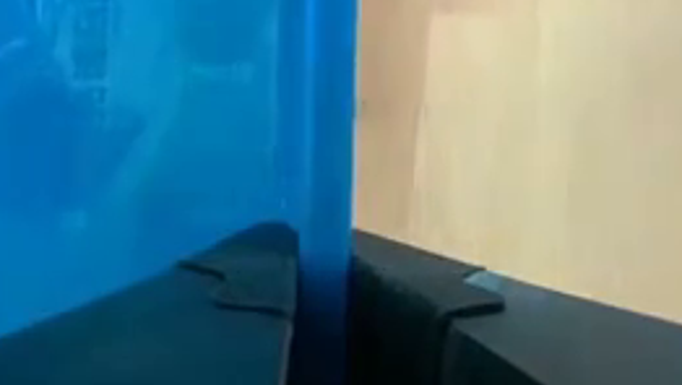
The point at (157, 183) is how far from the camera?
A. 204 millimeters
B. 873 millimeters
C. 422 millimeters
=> A. 204 millimeters
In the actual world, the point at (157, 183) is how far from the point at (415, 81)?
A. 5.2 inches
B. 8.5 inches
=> B. 8.5 inches
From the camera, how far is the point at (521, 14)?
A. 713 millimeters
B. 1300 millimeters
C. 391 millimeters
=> C. 391 millimeters
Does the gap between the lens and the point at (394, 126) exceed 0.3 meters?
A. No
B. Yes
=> B. Yes
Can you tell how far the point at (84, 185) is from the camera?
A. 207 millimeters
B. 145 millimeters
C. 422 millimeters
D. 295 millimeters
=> A. 207 millimeters
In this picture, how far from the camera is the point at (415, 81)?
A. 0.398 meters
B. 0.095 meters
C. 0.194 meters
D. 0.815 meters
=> A. 0.398 meters
